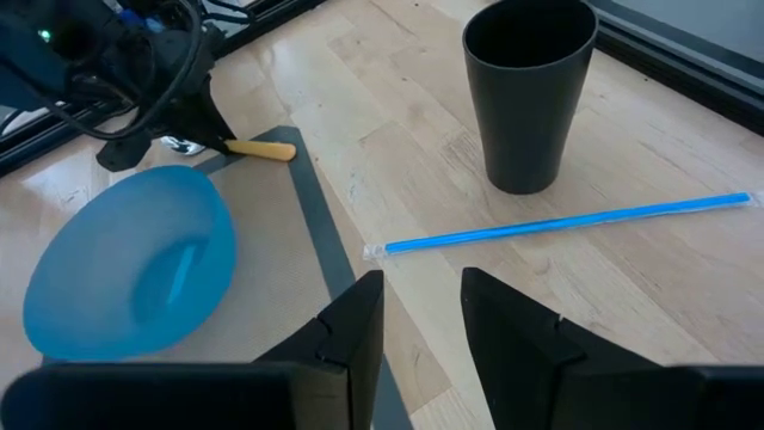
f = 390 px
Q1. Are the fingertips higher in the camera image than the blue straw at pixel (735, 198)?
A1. no

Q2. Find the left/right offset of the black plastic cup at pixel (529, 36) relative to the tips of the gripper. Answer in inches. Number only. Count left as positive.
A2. -3.5

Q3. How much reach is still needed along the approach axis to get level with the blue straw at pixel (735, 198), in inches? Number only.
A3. 6.2

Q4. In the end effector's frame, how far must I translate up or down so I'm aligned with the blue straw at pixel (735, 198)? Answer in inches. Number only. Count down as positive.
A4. 1.0

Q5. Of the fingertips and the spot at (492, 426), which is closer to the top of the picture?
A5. the fingertips

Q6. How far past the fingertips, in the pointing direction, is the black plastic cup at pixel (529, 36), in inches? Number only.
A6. 7.7

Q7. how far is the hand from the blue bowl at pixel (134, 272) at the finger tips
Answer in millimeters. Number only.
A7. 363

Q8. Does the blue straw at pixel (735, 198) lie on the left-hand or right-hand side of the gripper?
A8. right

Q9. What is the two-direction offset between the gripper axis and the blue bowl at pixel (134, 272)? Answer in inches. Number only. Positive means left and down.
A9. [9.9, 4.9]

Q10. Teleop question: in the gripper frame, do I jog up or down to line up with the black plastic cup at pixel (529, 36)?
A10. up

